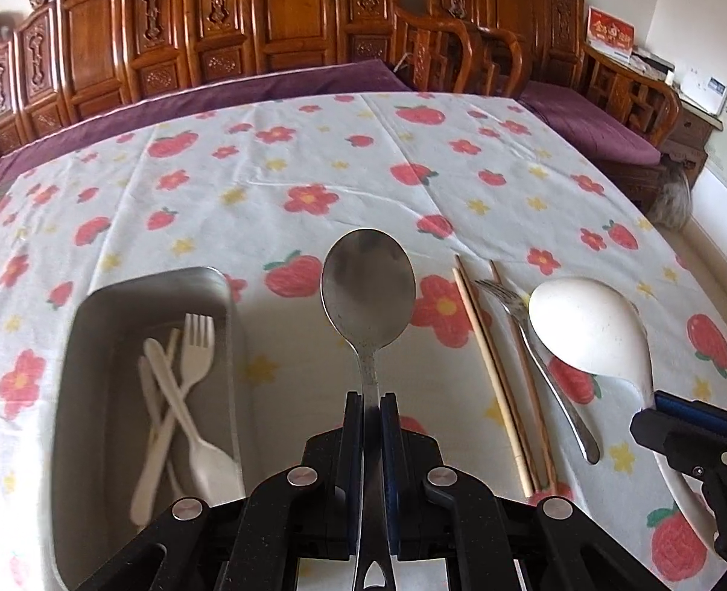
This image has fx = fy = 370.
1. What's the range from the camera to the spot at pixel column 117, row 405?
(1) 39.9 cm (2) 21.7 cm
(2) 21.7 cm
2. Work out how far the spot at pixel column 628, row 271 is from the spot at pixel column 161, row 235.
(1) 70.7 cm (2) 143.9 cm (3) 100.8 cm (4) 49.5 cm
(4) 49.5 cm
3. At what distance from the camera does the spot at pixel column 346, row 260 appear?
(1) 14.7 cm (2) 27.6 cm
(1) 14.7 cm
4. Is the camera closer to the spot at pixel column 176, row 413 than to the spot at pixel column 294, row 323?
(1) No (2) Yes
(2) Yes
